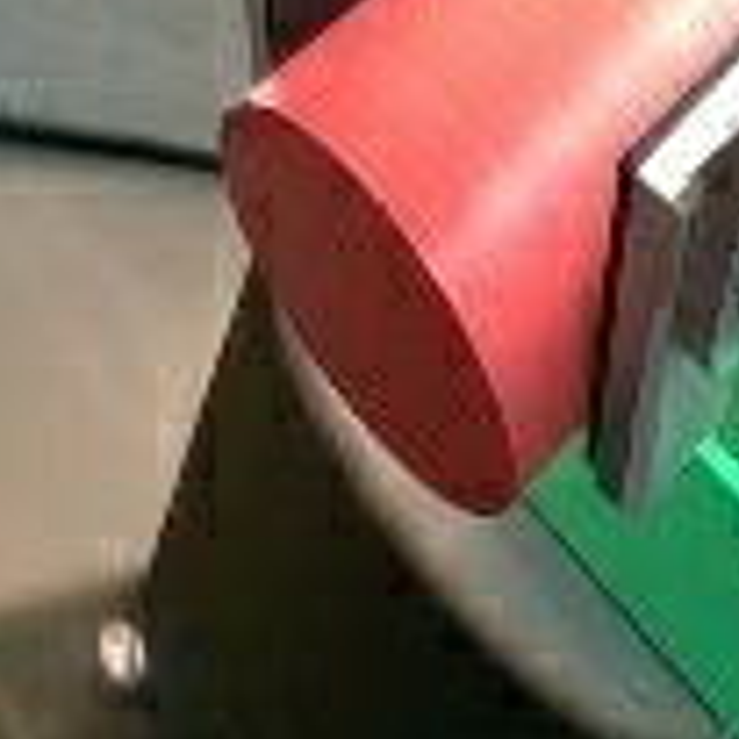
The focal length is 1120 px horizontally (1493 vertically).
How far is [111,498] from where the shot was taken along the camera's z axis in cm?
28.4

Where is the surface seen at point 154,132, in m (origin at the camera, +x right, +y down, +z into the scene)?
(-0.081, -0.067, 0.438)

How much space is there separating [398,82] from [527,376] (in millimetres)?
27

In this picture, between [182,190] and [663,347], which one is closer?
[663,347]

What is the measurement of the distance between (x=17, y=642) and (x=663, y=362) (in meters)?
0.15

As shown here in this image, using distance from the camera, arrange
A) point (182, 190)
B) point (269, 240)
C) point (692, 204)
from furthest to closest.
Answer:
point (182, 190)
point (269, 240)
point (692, 204)

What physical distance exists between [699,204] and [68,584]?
184 mm

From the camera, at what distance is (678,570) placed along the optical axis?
0.36m

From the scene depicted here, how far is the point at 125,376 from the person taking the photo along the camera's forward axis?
0.33m

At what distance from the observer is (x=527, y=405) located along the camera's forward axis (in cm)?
11.8

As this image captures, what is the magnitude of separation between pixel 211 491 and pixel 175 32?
246mm

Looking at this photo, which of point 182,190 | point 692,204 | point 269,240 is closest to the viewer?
point 692,204

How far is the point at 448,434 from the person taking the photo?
0.424 ft

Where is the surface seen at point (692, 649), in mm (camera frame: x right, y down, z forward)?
(105, 68, 356)

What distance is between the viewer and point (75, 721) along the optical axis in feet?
0.71

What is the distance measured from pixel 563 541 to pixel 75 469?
0.575 feet

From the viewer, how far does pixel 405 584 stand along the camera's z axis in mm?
213

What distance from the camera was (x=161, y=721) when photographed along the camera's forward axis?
22.7 cm

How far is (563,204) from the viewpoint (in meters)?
0.12

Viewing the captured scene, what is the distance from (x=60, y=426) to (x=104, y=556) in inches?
1.53

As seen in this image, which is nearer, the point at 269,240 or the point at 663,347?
the point at 663,347

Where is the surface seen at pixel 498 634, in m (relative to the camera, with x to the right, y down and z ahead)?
(0.024, 0.037, 0.203)
